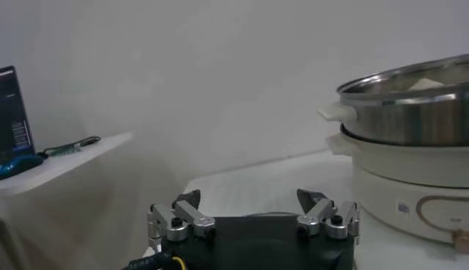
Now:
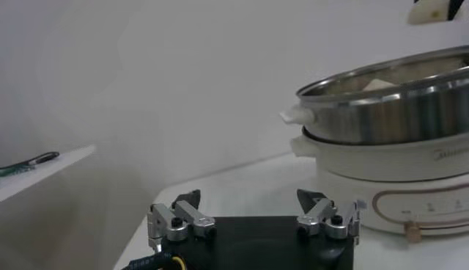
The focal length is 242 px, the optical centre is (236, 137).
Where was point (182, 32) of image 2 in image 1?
[221, 26]
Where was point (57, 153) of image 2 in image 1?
[98, 138]
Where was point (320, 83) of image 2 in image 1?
[363, 80]
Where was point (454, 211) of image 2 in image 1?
out of view
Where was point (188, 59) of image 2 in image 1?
[225, 53]
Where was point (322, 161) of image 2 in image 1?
[360, 160]
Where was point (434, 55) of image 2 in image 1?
out of view
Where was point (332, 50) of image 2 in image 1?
[374, 47]
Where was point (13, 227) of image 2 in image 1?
[58, 202]
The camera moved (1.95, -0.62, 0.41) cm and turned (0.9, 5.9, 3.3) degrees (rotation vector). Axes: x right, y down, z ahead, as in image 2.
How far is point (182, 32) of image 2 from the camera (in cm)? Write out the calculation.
Same point in image 1: (221, 26)
Lens distortion: small
With the camera's turn undone = (221, 26) rotated by (-0.9, -5.9, -3.3) degrees = (190, 31)
Disparity in x = 190 - 182 = 8 px, too small to triangulate
Estimated depth ~ 68.4 cm
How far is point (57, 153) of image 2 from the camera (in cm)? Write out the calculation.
Same point in image 1: (98, 138)
Lens distortion: small
With the camera's turn undone = (98, 138) rotated by (-0.9, -5.9, -3.3) degrees = (63, 151)
Disparity in x = 63 - 57 = 6 px, too small to triangulate
Estimated depth ~ 63.0 cm
